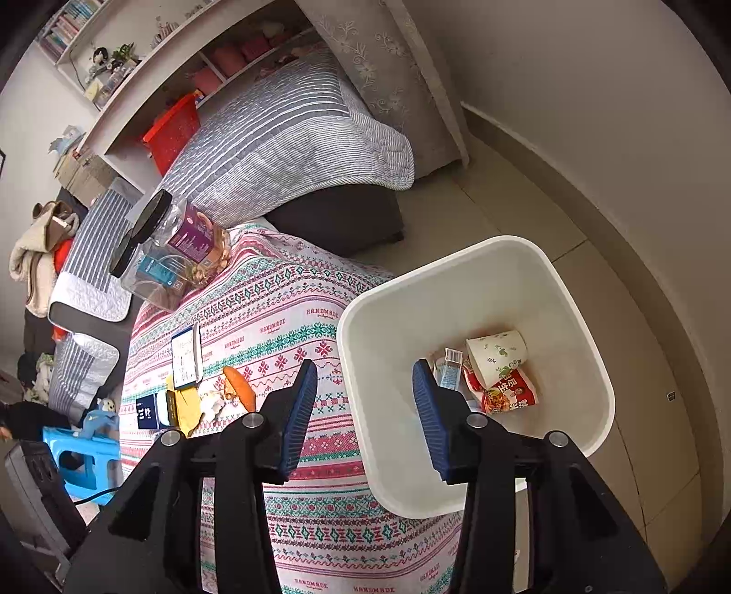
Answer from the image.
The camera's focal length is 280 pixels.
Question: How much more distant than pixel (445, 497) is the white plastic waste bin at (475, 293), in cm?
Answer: 11.7 cm

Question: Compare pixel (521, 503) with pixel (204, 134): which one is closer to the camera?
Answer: Pixel (521, 503)

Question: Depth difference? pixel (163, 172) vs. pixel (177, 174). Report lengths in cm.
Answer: 11.8 cm

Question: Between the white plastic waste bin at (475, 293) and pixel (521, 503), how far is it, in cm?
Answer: 36.0 cm

